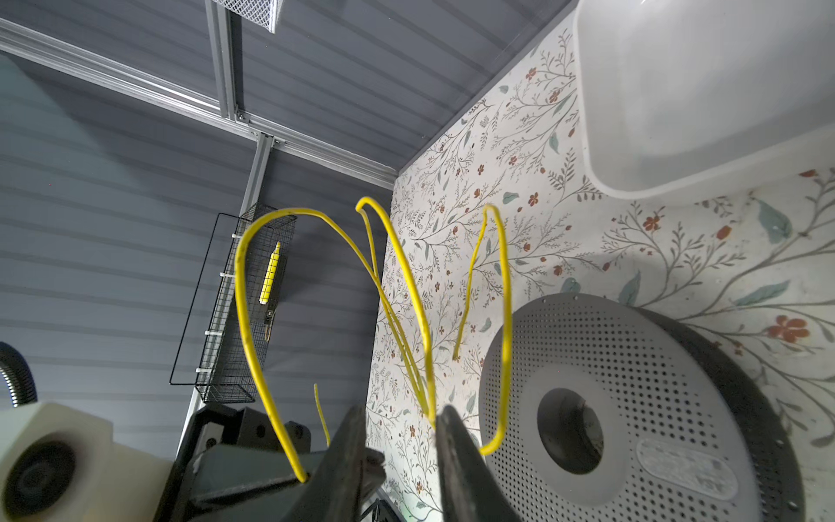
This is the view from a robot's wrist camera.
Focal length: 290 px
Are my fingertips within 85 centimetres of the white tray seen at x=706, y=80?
Yes.
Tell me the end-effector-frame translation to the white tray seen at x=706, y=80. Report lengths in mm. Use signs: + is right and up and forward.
[256, 99, 214]
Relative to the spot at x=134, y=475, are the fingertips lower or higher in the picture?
Higher.
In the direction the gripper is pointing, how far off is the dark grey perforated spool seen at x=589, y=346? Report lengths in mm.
106
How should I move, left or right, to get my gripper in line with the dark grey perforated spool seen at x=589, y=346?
right
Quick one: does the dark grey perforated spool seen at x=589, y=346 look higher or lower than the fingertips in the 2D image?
Higher.
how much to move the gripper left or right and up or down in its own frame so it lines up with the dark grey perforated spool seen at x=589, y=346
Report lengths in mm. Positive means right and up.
[145, -71]
